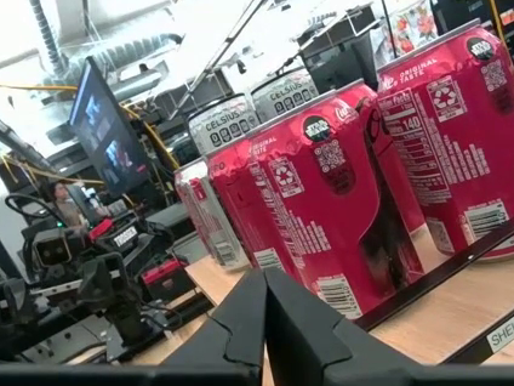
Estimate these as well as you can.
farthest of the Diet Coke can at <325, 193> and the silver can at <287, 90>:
The silver can
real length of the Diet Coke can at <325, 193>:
11.0 centimetres
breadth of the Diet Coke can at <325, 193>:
6.0 centimetres
